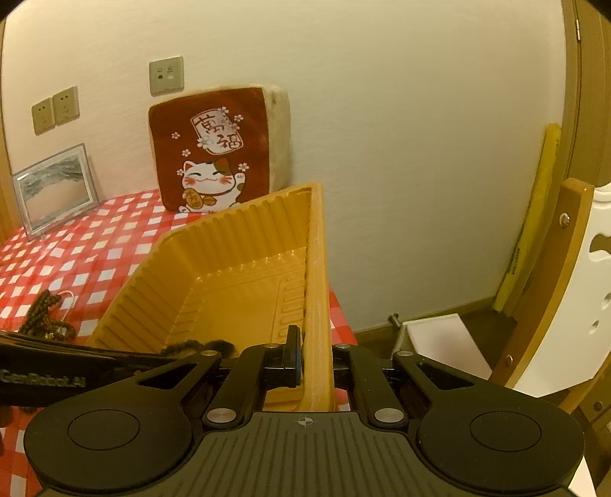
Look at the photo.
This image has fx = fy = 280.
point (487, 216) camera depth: 987 mm.
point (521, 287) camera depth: 1159 mm.
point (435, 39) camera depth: 569 mm.
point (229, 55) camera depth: 516 mm.
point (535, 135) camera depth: 813 mm.
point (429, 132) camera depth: 742 mm.
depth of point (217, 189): 477 mm.
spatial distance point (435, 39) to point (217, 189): 747 mm.
